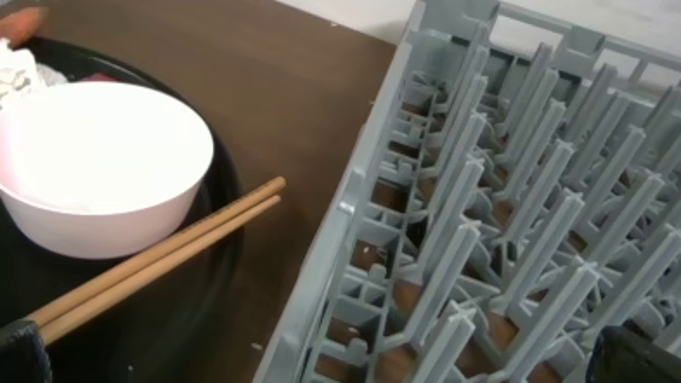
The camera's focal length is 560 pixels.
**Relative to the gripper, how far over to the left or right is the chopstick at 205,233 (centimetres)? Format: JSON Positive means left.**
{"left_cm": 6}

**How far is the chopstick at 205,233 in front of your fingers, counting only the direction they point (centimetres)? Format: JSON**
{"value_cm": 18}

